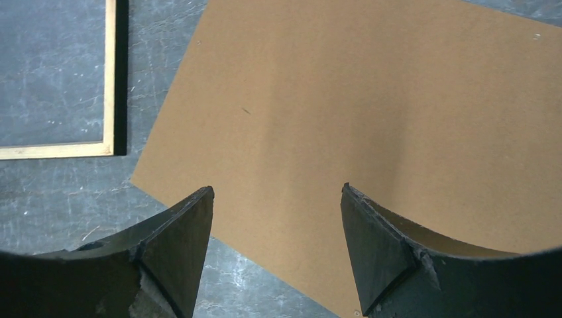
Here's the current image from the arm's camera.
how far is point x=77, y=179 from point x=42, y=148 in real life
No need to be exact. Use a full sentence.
The distance from point x=42, y=148 to point x=77, y=179 is 6cm.
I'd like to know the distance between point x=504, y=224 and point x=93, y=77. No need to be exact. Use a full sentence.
The estimated distance from point x=93, y=77 to point x=504, y=224 is 48cm.
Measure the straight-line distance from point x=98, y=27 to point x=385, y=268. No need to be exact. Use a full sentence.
The actual distance between point x=98, y=27 and point x=385, y=268 is close to 44cm.
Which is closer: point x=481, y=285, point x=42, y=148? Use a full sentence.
Out of point x=481, y=285 and point x=42, y=148, closest to the camera is point x=481, y=285.
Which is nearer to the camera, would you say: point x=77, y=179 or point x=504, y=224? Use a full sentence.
Between point x=77, y=179 and point x=504, y=224, the one that comes first in depth is point x=504, y=224.
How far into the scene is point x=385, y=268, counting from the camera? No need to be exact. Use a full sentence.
Point x=385, y=268 sits 9cm from the camera.
